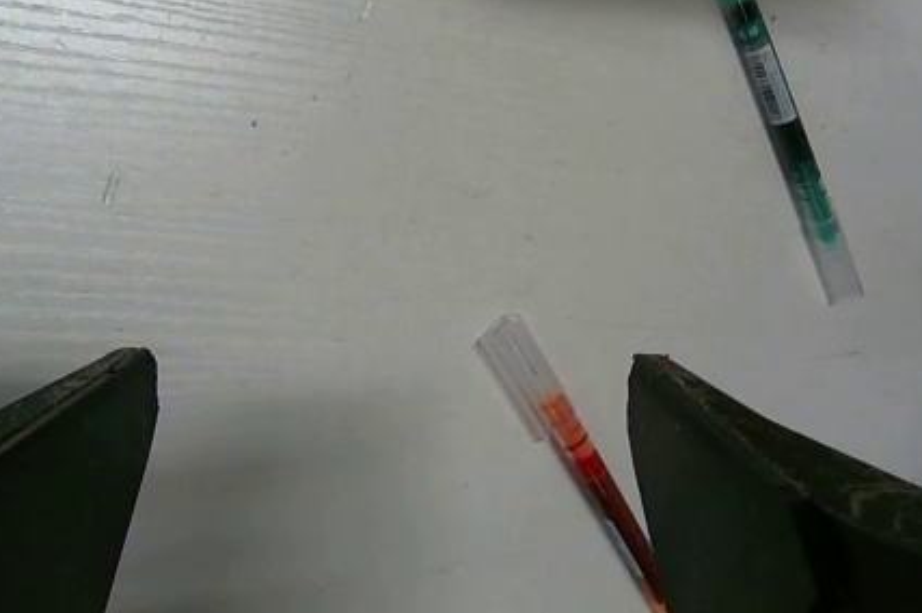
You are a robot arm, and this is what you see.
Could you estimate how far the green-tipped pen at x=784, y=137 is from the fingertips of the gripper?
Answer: About 225 mm.
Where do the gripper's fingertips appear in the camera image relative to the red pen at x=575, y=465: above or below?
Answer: Above.
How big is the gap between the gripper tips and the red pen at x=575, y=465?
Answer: About 150 mm.
